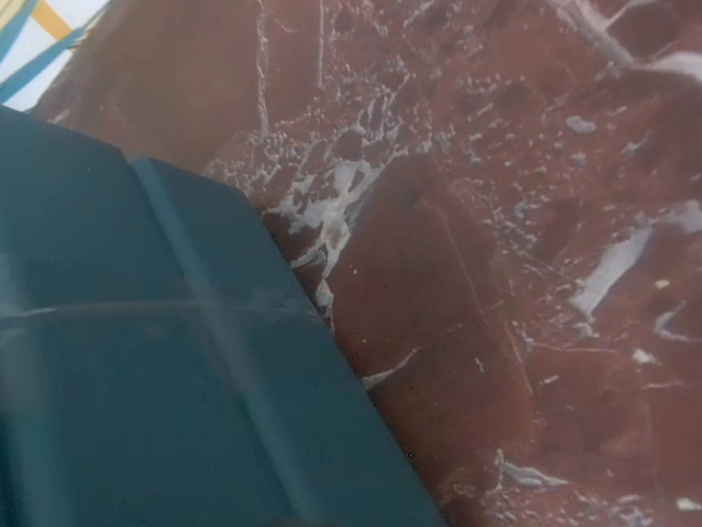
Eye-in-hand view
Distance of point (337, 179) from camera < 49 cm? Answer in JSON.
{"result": true}
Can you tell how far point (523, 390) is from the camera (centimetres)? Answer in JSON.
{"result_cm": 20.7}
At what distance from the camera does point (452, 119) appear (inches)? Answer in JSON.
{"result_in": 9.3}
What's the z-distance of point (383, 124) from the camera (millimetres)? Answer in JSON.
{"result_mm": 255}
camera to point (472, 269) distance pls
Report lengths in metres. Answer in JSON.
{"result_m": 0.223}
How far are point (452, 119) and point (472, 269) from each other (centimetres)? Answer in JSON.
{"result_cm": 6.0}
